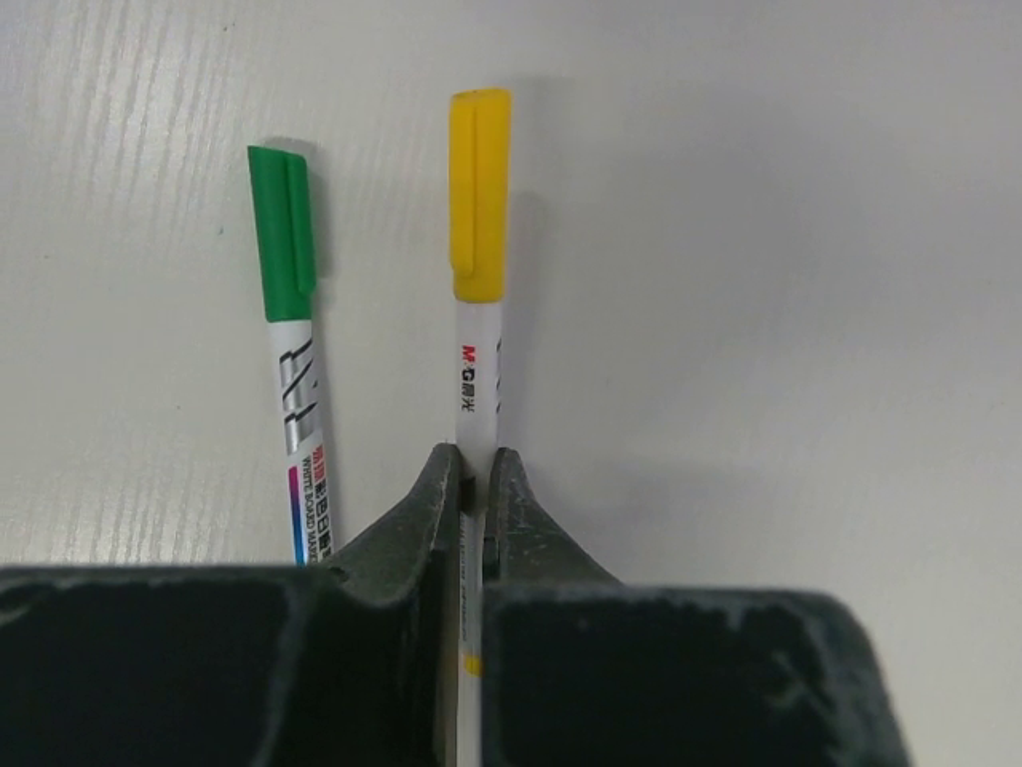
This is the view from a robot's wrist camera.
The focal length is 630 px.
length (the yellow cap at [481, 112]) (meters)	0.040
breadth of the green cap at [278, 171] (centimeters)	1.2
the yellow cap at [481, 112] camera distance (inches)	4.6
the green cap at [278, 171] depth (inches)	5.7
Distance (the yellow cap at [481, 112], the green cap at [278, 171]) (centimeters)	5.5
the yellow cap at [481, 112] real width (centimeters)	1.1
